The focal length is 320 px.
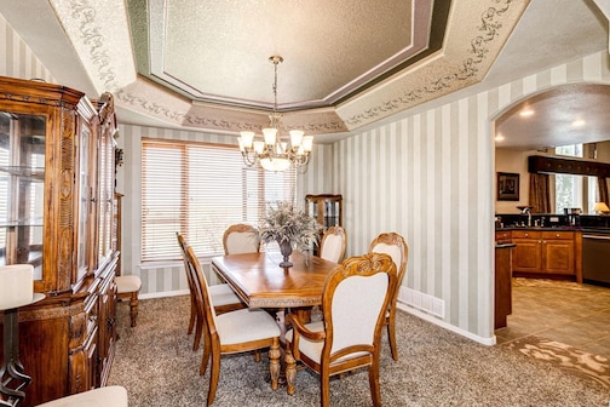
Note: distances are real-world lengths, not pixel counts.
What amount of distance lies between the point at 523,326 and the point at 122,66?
485 cm

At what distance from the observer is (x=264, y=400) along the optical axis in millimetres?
2142

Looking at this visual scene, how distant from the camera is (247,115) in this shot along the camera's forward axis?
4619 mm

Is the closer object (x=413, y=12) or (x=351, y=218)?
(x=413, y=12)

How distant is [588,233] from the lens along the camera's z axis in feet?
18.2

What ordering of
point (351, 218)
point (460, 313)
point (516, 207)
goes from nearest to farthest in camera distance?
point (460, 313) → point (351, 218) → point (516, 207)

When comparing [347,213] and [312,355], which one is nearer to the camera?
[312,355]

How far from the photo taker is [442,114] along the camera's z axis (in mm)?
3579

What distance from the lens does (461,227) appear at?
11.0 ft

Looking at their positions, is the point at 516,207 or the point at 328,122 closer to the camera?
the point at 328,122

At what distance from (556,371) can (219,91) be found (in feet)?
14.0

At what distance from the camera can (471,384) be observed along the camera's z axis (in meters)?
2.32

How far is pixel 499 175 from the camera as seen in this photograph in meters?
6.77

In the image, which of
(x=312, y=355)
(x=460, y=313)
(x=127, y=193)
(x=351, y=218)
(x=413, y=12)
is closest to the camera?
(x=312, y=355)

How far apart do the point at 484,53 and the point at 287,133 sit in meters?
2.96

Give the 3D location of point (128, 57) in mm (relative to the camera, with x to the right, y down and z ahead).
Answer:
(-1531, -1267, 2775)

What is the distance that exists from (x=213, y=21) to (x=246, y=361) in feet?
8.94

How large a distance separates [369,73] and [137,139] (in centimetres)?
325

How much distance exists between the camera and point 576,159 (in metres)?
7.65

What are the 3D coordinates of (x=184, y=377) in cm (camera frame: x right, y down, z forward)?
(-92, 133, 242)

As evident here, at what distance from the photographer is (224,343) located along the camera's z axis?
2112mm

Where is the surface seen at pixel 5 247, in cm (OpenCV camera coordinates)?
(-149, 22, 158)

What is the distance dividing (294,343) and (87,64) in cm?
263
